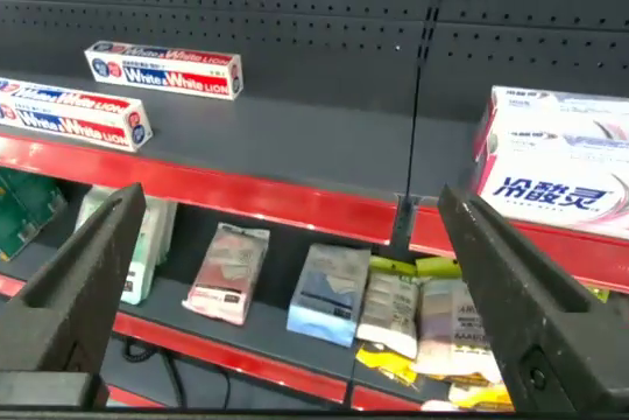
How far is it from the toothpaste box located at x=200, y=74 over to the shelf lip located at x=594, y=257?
roughly 41.5 cm

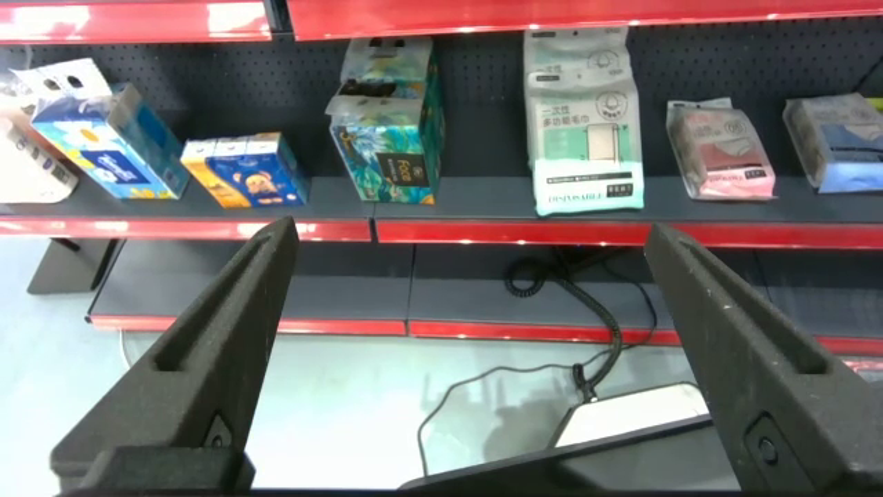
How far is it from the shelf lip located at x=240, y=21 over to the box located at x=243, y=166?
roughly 29.2 cm

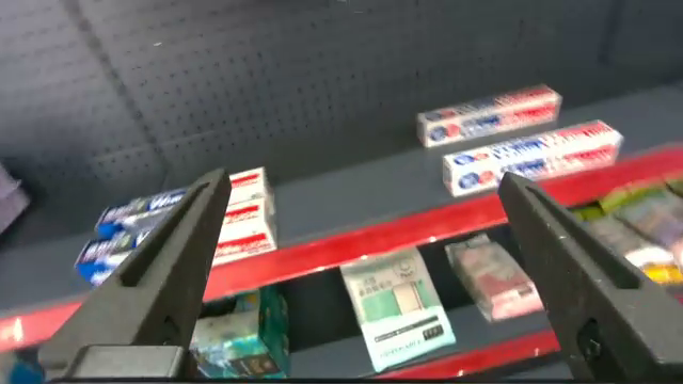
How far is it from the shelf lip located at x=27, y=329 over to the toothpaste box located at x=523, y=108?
roughly 72.6 cm

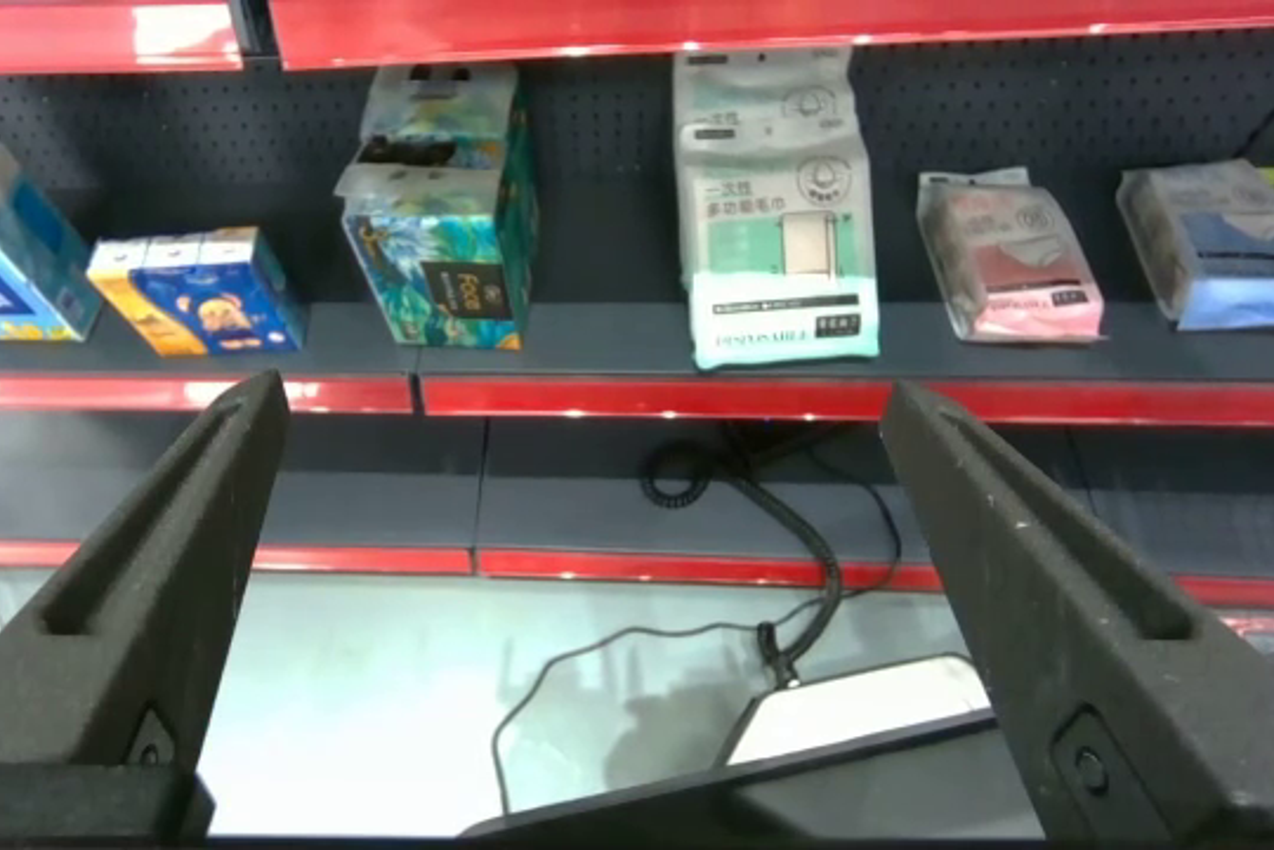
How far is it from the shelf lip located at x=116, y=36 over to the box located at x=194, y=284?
roughly 27.5 cm

